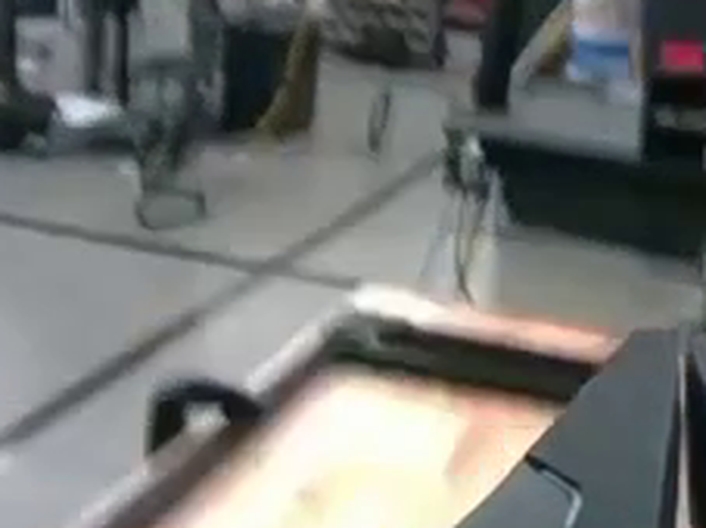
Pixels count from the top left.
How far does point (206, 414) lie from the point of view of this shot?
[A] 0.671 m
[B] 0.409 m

[A]

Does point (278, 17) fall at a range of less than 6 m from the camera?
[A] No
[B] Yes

[B]

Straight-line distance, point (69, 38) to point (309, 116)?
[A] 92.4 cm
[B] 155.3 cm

[A]

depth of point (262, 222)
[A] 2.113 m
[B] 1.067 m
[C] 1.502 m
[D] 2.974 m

[D]

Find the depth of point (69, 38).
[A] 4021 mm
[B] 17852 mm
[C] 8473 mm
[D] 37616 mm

[A]

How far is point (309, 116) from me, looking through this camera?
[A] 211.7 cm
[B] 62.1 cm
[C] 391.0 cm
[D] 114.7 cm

[C]

